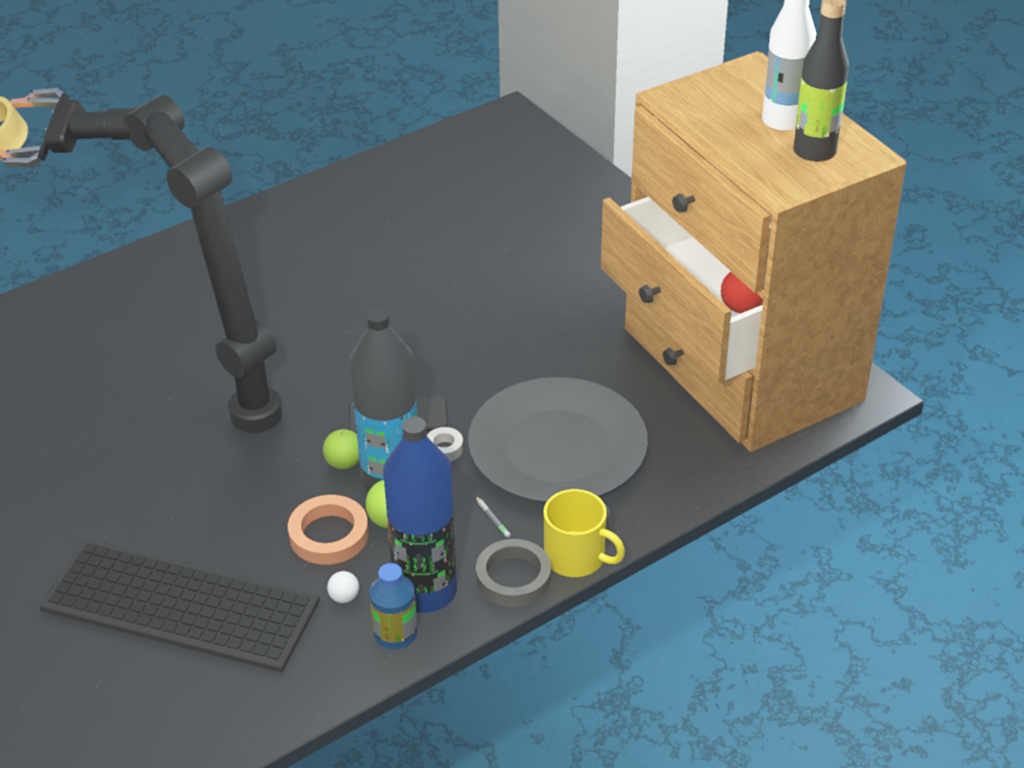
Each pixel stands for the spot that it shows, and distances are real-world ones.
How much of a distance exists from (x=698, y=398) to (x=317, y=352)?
0.61m

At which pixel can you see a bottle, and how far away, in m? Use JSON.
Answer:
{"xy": [380, 393], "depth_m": 2.356}

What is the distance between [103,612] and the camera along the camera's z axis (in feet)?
7.61

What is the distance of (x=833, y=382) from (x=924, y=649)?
0.89m

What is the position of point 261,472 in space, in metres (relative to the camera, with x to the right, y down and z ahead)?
(-0.370, 0.131, 2.538)

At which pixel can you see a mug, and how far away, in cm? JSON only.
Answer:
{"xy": [577, 533], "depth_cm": 232.3}

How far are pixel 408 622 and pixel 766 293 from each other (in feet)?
2.17

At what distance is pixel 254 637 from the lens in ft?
7.50

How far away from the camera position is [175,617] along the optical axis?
2.31 m

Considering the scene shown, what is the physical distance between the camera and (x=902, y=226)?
13.809 feet

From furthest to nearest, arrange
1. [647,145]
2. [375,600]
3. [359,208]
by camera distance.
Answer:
[359,208] → [647,145] → [375,600]

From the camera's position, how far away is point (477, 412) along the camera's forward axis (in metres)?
2.60

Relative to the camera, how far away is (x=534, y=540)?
2.43 m

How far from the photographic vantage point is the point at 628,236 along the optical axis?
2.52 m

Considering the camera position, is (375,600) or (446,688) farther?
(446,688)

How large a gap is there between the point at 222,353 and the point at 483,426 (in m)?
0.40

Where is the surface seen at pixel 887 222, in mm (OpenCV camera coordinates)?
(524, -226, 2398)

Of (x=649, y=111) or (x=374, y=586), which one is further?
(x=649, y=111)

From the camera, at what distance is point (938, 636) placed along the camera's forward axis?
128.30 inches
